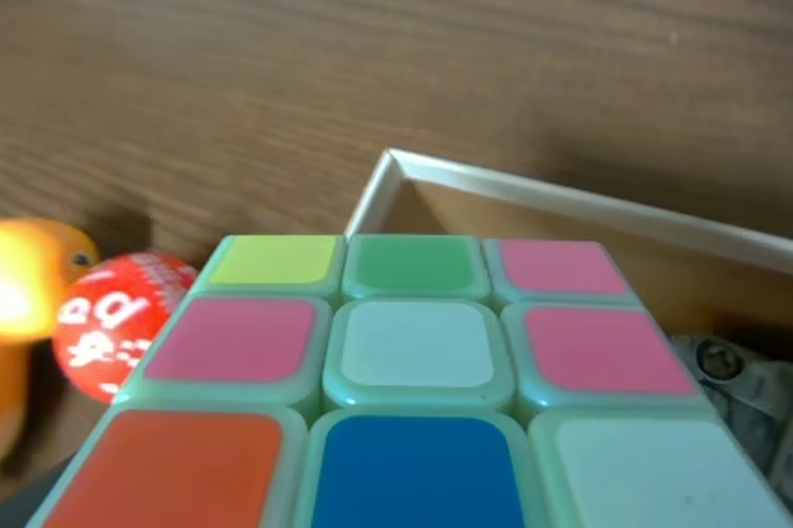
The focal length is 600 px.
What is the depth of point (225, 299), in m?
0.085
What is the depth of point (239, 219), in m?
0.308
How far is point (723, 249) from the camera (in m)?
0.137
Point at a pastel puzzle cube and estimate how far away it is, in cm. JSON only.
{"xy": [417, 371], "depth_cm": 7.3}
